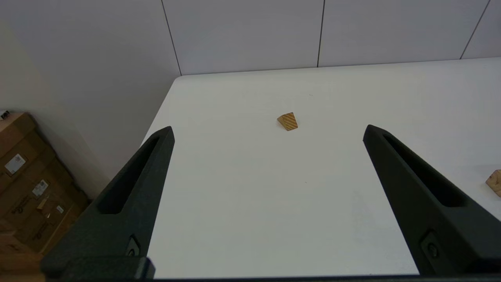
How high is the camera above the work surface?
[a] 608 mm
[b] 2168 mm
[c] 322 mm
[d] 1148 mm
c
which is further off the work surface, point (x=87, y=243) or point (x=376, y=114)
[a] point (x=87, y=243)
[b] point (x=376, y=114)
a
